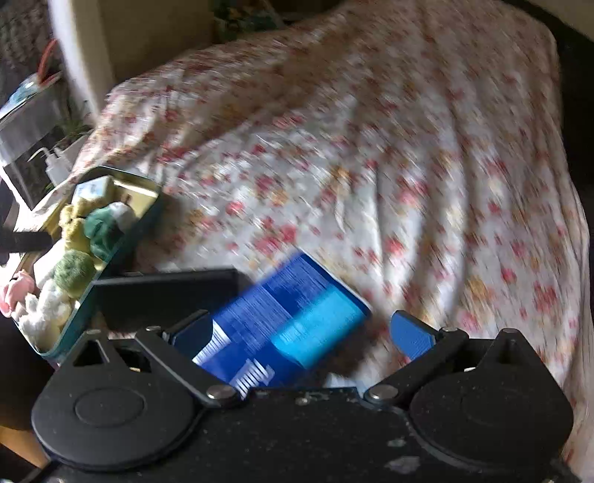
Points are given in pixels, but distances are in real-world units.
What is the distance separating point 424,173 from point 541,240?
223 millimetres

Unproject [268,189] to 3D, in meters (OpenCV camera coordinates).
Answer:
(-0.050, -0.075, 0.375)

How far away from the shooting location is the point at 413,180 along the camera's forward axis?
0.367 meters

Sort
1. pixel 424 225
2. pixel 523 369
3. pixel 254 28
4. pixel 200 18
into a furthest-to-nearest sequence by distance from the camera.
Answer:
pixel 254 28 > pixel 200 18 > pixel 424 225 > pixel 523 369

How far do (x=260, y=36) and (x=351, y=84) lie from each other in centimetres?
31.1

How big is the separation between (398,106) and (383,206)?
11.19 inches

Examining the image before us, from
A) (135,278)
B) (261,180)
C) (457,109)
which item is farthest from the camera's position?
(457,109)

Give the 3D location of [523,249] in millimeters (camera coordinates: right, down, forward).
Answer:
(307, 8, 301)

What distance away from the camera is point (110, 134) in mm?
405

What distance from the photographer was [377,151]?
40.2cm

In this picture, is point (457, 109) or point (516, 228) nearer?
point (516, 228)

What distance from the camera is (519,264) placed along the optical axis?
28.7 centimetres

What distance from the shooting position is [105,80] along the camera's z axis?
0.428 metres

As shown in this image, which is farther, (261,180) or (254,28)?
(254,28)

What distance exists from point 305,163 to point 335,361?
27.3 cm

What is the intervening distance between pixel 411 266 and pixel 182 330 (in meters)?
0.251

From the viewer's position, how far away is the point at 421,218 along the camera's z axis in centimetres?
32.2

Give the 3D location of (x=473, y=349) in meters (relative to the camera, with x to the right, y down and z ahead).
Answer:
(0.057, 0.036, 0.076)

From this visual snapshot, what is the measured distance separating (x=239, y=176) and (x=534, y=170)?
1.812ft

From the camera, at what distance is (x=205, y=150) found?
16.28 inches

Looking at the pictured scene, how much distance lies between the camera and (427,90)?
1.669ft

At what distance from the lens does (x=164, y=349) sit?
0.073 metres
